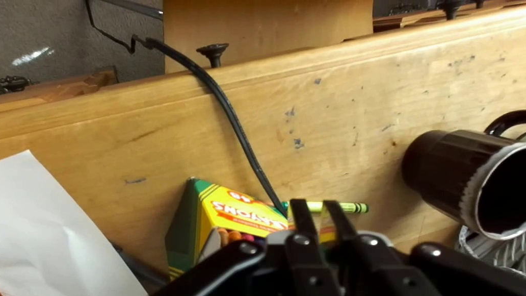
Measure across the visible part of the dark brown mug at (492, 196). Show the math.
Physical size ≈ 8.3 cm
Endpoints: (477, 132), (502, 239)
Size in the image = sqrt((502 - 477)^2 + (239 - 132)^2) = 110 px
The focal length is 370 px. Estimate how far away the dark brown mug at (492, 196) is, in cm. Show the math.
Depth = focal length * physical size / size in the image = 370 * 8.3 / 110 = 27.9 cm
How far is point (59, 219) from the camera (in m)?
0.243
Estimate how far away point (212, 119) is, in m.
0.274
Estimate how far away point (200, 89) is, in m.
0.269
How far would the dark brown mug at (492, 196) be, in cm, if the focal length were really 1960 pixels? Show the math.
Depth = focal length * physical size / size in the image = 1960 * 8.3 / 110 = 147.9 cm
